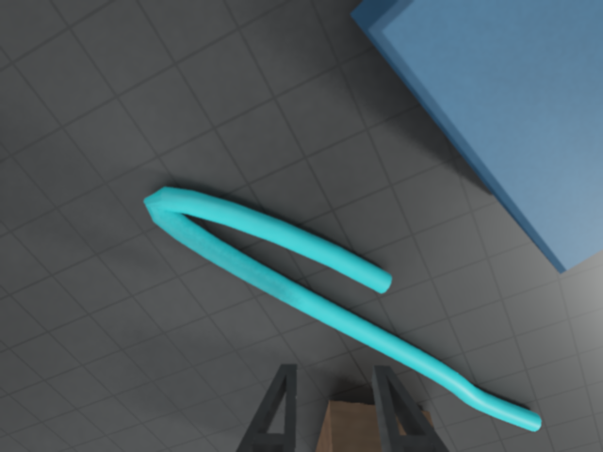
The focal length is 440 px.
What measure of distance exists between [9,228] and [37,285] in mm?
20

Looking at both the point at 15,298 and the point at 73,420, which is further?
the point at 73,420

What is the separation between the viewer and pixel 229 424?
0.161 m

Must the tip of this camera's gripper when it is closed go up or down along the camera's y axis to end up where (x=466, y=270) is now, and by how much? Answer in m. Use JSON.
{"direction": "up", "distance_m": 0.026}

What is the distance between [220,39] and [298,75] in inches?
0.73

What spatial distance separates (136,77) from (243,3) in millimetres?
30

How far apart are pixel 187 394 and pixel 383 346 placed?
7.1 centimetres

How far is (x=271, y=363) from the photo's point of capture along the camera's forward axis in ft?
0.476

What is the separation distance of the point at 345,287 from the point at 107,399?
95 mm

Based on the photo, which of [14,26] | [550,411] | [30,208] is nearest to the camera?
[14,26]

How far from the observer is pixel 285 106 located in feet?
0.340

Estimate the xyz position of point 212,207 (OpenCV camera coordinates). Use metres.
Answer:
(-0.022, -0.005, 0.111)

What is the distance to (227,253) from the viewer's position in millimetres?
118

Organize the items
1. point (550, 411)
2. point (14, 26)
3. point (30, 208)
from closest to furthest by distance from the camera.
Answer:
point (14, 26)
point (30, 208)
point (550, 411)

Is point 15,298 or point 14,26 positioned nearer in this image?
point 14,26

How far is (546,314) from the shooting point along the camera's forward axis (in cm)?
13.4

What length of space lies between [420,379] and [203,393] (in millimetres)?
75

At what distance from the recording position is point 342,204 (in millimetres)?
116

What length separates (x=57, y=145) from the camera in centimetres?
10.9

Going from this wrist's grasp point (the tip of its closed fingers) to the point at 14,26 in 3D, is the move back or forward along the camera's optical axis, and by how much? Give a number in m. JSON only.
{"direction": "back", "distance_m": 0.023}

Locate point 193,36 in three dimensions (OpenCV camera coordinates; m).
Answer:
(-0.024, -0.041, 0.096)

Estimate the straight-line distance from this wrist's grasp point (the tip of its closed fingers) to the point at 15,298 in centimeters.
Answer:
9.8

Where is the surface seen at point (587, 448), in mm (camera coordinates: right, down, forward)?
(108, 84, 166)

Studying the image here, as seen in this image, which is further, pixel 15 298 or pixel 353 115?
pixel 15 298

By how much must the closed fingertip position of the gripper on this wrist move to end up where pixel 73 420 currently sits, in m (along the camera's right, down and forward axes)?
(-0.092, 0.032, 0.042)

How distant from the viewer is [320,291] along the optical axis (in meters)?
0.130

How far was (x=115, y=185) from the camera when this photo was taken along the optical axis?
0.374 feet
